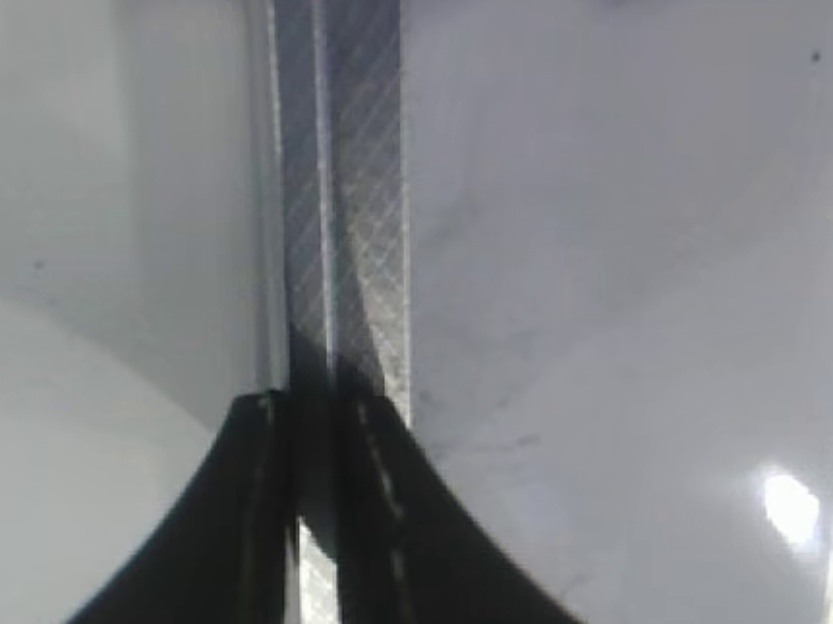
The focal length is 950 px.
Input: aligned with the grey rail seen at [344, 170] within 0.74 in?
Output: nope
